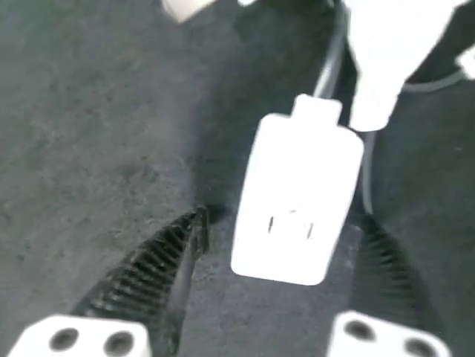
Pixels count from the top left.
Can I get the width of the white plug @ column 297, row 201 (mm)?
Just about 30 mm.

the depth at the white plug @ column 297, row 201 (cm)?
9.4 cm from the camera.

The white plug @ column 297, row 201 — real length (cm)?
My estimate is 5.6 cm.

